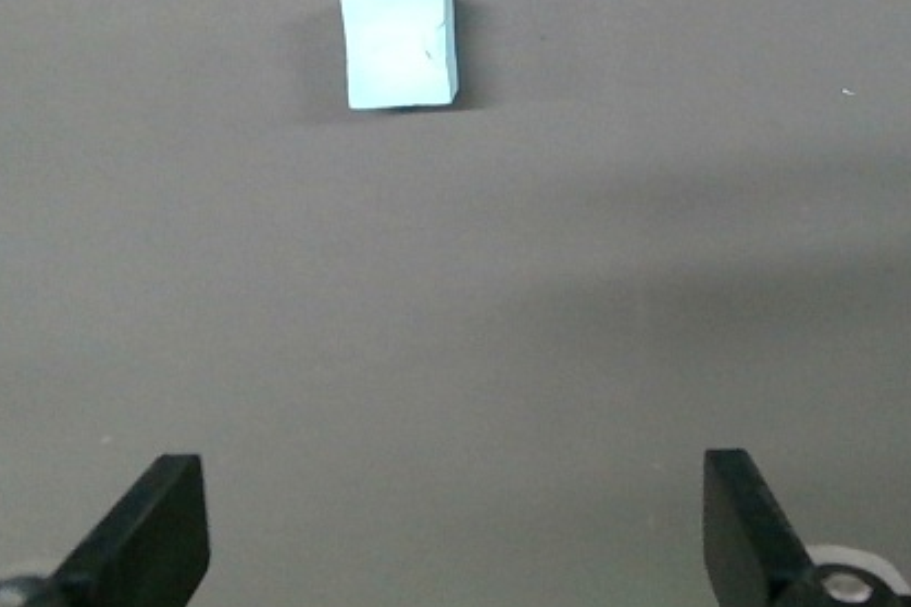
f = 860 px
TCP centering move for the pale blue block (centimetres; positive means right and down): -5.2, -11.9
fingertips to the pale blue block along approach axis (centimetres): 32.2
